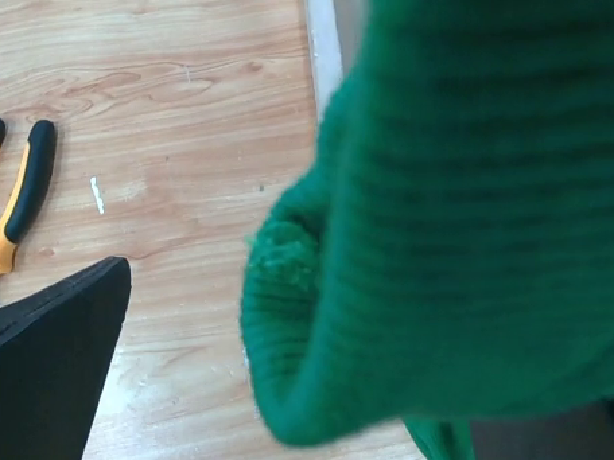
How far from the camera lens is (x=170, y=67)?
35.9cm

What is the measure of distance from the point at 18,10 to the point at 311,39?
0.23 m

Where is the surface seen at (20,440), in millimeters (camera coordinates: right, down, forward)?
(-52, 38, 97)

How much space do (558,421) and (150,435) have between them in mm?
268

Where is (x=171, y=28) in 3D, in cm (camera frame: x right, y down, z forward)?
(-9.7, -14.4, 36.7)

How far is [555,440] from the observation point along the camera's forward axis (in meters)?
0.09

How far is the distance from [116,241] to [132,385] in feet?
0.29

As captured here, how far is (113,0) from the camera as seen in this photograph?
1.232ft

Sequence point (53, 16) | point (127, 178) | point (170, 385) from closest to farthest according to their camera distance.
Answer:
1. point (170, 385)
2. point (127, 178)
3. point (53, 16)

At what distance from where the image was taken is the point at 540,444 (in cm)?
9.0

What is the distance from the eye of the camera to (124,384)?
30.9cm

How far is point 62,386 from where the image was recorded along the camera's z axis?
4.42 inches

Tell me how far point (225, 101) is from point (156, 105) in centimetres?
4.7

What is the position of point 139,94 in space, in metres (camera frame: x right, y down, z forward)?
(-0.115, -0.093, 0.355)

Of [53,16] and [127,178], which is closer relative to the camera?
[127,178]

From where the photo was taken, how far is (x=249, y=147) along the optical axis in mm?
342

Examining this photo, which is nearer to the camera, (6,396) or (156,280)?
(6,396)

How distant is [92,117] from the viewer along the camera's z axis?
35.3 cm

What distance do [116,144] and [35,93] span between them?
0.07 metres

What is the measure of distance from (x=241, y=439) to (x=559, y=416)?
245mm

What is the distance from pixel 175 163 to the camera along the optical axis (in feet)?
1.12

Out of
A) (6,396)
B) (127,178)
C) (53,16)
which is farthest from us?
(53,16)
